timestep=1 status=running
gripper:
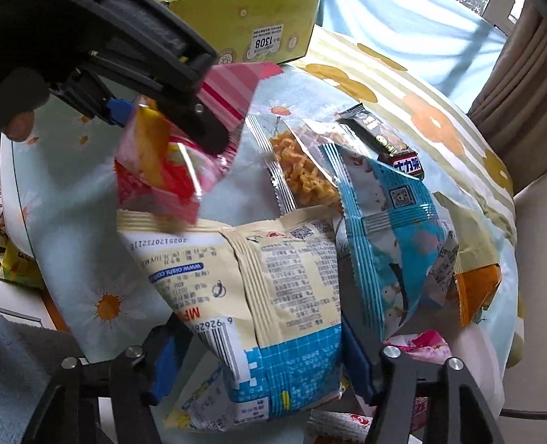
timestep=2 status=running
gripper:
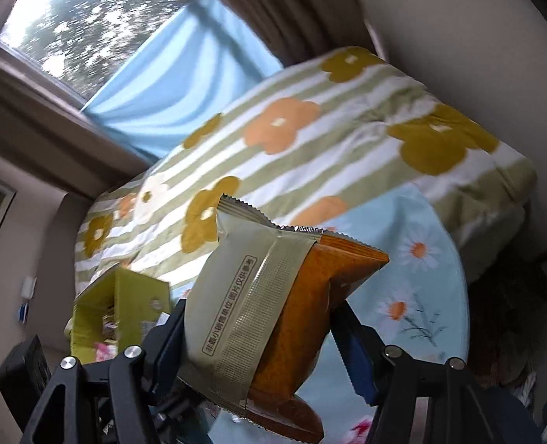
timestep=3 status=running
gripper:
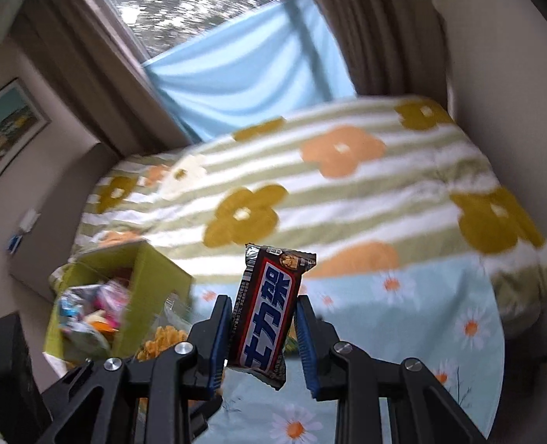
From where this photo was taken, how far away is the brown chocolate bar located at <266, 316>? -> 4.3 in.
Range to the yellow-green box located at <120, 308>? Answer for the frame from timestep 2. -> 11.7 in.
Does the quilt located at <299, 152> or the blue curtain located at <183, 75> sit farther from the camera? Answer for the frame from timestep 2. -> The blue curtain.
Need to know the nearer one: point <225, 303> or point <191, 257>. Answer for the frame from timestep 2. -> Point <225, 303>.
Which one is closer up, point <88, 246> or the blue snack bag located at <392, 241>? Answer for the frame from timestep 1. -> The blue snack bag located at <392, 241>.
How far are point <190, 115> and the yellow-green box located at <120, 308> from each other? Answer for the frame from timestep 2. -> 50.9 in.
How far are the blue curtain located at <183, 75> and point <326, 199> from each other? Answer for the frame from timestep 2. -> 45.0 in.
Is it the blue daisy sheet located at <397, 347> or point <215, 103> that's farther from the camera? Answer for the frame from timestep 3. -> Point <215, 103>.
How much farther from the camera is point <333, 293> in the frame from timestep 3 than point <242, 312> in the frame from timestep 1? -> 8.7 in.
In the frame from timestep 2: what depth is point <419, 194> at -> 10.4 in.
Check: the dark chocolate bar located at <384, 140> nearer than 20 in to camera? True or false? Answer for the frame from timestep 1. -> True.
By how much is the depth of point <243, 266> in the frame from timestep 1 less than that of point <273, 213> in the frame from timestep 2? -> 21.3 in.
